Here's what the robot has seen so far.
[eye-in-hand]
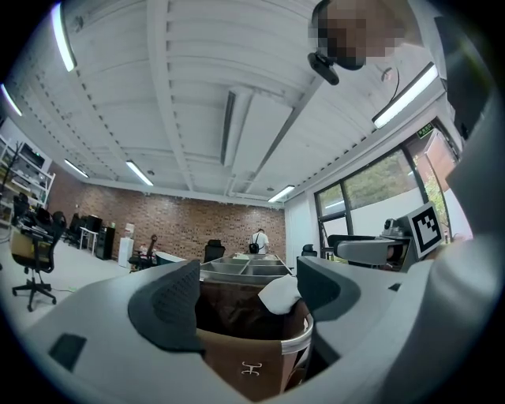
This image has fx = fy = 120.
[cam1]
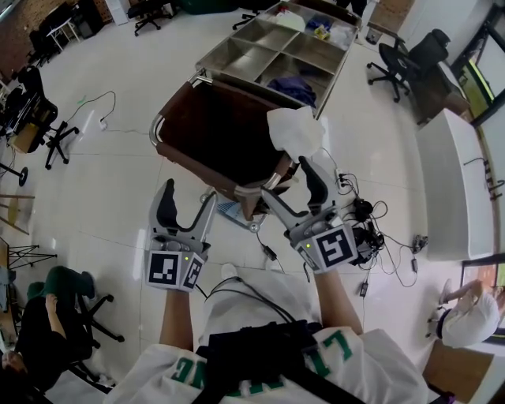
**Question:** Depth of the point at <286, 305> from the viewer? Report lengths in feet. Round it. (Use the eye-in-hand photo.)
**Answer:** 1 foot

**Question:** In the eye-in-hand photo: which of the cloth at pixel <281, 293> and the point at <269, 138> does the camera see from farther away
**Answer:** the point at <269, 138>

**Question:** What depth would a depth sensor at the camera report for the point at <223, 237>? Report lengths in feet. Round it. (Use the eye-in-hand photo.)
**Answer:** 12 feet

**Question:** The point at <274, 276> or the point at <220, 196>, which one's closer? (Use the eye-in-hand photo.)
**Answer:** the point at <274, 276>

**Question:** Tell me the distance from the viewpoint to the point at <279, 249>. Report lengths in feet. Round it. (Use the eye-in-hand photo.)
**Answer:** 14 feet

